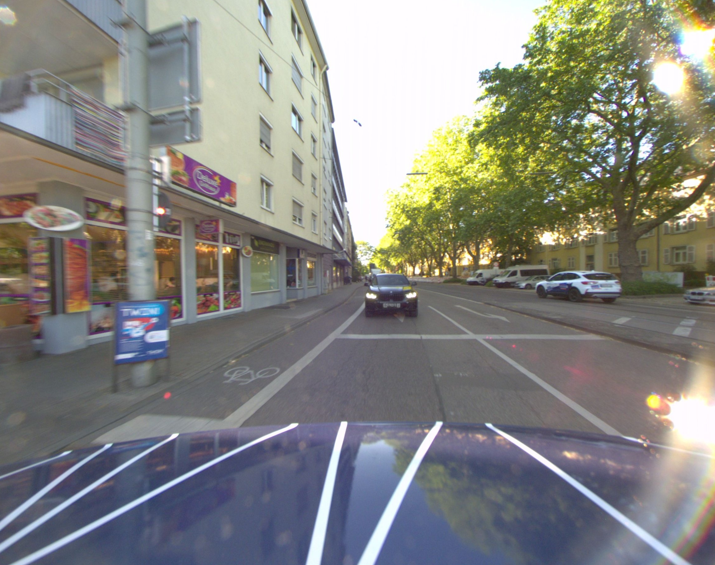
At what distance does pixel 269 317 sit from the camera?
34.5 ft

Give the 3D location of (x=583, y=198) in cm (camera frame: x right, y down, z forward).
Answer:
(2438, -916, 3191)

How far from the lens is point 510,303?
17.1 meters

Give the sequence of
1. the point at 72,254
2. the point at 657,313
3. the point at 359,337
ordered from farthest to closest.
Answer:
the point at 657,313 > the point at 359,337 > the point at 72,254

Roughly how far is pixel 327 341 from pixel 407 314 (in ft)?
13.1

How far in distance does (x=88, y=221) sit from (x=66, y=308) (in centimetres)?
184

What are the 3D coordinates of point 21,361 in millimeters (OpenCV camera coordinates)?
(-5629, 1325, 4425)

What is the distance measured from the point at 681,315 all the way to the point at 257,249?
1773 centimetres

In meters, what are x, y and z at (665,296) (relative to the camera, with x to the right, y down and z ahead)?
(19.04, 0.89, 18.56)

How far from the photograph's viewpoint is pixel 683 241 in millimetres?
27794

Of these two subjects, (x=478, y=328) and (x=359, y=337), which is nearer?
(x=359, y=337)

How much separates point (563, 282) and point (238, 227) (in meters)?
17.1

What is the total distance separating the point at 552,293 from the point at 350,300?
12.2m

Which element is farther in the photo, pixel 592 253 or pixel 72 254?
pixel 592 253

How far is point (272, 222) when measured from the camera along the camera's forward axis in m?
13.2

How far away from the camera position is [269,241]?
12.8 meters

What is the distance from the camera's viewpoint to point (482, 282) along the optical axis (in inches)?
1593

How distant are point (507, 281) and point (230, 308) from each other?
3164 centimetres

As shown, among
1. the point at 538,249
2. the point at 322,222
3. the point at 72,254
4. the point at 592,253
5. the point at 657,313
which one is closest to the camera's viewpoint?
the point at 72,254

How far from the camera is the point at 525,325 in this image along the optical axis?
10.0 meters

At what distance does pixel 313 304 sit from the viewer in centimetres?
1523

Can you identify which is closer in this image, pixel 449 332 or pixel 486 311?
pixel 449 332

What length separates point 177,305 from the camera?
7632 millimetres
